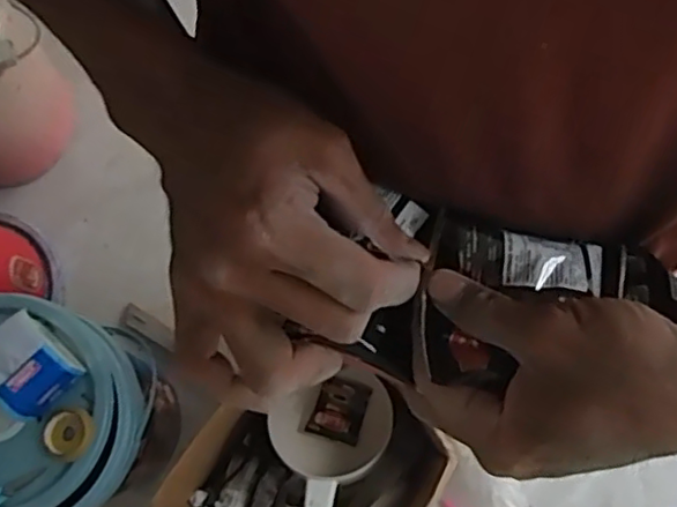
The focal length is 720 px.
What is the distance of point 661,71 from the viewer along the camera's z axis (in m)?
0.24

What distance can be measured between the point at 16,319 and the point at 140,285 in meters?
0.41

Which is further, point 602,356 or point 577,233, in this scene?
point 577,233

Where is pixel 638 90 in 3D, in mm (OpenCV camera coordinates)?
(102, -55, 249)

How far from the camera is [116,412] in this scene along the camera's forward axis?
37.94 inches

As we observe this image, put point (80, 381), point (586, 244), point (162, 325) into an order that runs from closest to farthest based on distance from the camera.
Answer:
point (586, 244) → point (80, 381) → point (162, 325)

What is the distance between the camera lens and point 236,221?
0.904 ft

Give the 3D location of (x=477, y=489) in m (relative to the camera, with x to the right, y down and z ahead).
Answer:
(0.237, 0.401, 1.190)

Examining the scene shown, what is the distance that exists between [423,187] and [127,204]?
44.84 inches

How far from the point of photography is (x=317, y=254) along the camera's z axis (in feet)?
0.89

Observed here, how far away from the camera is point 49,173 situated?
4.798ft

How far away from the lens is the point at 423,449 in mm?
1117

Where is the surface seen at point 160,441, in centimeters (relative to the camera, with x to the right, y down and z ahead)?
(-31.0, 32.9, 124.3)

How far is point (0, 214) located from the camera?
1406 mm

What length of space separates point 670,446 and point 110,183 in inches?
48.73

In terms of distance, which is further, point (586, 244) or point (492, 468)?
point (586, 244)

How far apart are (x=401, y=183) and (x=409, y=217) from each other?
1.8cm

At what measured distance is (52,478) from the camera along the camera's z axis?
92.7 centimetres

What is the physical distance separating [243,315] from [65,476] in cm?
75.2

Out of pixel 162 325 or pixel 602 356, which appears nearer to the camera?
pixel 602 356

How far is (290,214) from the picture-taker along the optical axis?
273mm

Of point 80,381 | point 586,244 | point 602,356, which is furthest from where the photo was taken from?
point 80,381

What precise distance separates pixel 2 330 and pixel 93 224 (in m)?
0.47
